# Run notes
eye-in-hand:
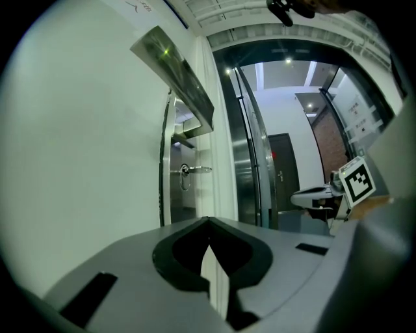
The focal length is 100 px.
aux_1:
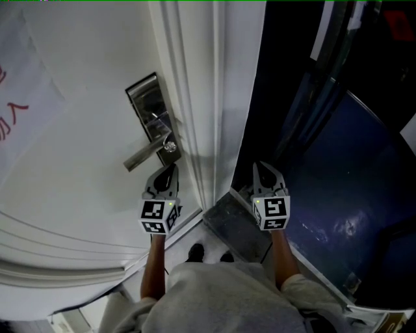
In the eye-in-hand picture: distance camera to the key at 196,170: 14 cm
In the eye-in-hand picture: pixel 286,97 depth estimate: 265 cm
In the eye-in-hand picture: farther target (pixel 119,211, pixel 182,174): pixel 182,174
